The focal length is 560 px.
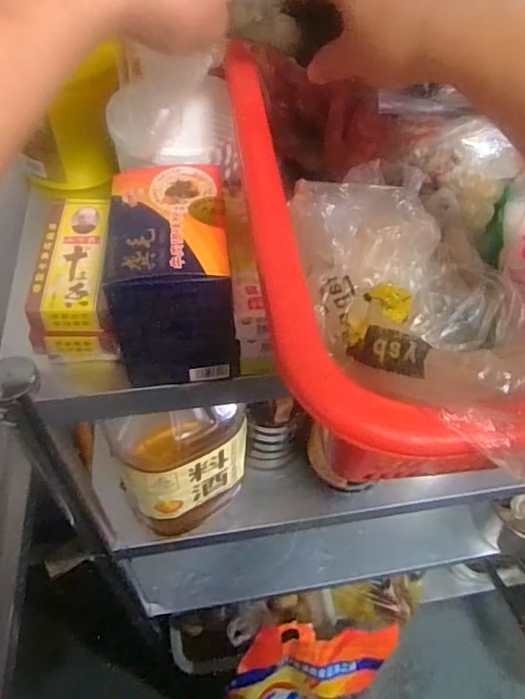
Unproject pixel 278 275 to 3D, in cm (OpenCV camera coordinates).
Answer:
(0.8, -3.7, 27.4)

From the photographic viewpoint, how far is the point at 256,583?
110.0 centimetres

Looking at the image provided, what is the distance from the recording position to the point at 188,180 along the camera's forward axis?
0.39 metres

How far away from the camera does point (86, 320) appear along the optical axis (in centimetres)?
40.2

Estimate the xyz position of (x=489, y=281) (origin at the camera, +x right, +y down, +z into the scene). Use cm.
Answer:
(13.5, -4.1, 32.2)

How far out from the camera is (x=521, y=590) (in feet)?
4.55

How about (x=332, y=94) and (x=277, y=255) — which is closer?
(x=277, y=255)

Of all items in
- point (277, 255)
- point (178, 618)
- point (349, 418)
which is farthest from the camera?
point (178, 618)

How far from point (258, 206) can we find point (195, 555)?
2.986 feet

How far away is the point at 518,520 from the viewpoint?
112.2 centimetres

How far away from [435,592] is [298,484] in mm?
806

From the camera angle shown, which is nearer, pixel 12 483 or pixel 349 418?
pixel 349 418

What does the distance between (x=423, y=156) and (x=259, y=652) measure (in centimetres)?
106.1

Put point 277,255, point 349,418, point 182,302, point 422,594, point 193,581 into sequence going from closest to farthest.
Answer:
point 349,418 < point 277,255 < point 182,302 < point 193,581 < point 422,594

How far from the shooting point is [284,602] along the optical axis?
1349 millimetres

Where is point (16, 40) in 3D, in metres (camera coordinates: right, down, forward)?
(-0.093, -0.116, 0.202)

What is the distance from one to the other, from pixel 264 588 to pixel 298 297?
95.2cm

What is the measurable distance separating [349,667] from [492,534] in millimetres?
391

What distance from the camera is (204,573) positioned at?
1085 millimetres

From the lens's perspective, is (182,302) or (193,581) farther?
(193,581)

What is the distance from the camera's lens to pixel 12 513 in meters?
0.79

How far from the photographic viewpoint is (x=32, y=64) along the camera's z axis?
0.21 m

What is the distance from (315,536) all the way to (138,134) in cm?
90.5
